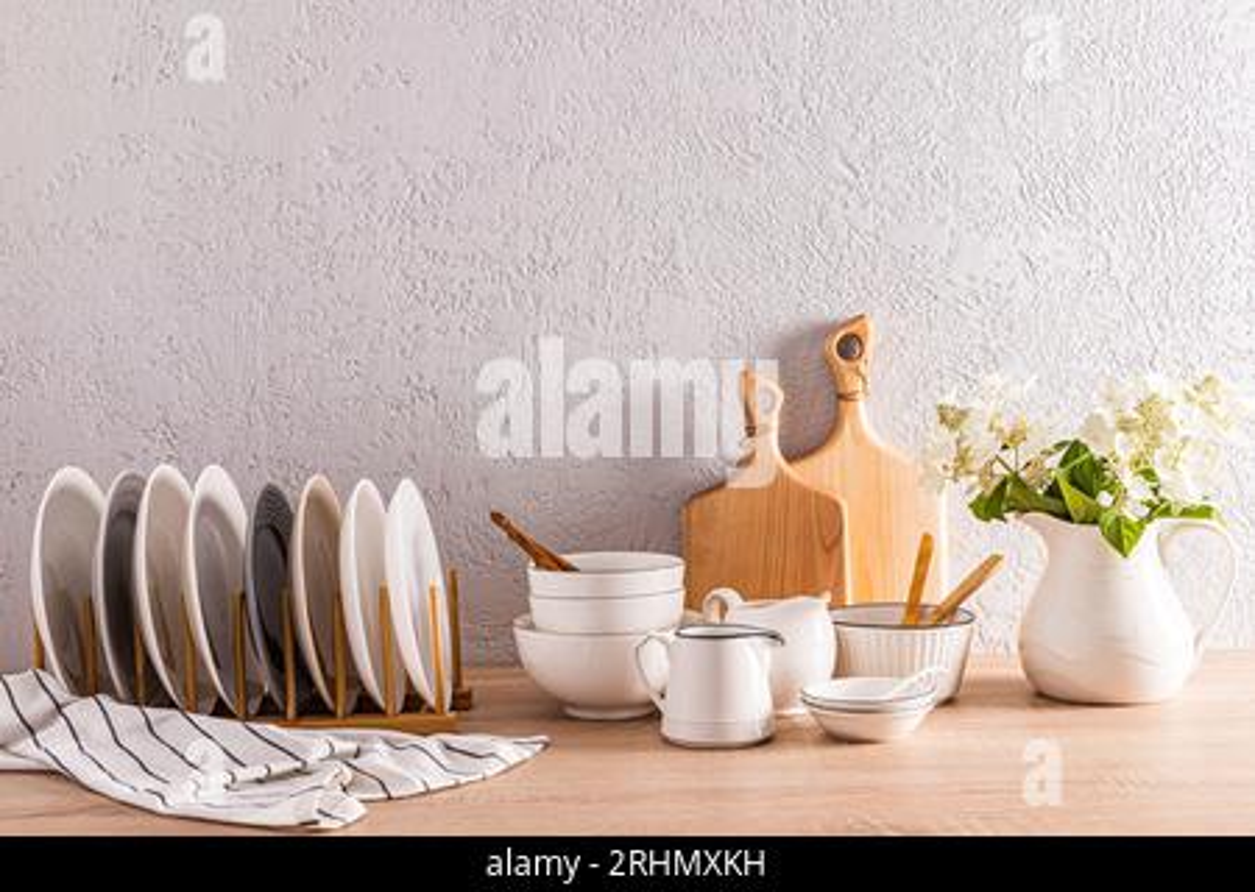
How far away from the viewer does the gray plate at (121,589) sit? Answer in a sentence.
The gray plate at (121,589) sits about 2.05 metres away.
i wonder if the white ceramic pitcher at (1111,617) is wider than 0.4 metres
No
Before I go further, how long is the gray plate at (121,589)? Answer in a sentence.
It measures roughly 0.20 metres.
Depth of the white ceramic pitcher at (1111,617) from the viewer? Tell me briefly.
2.03 metres or so.
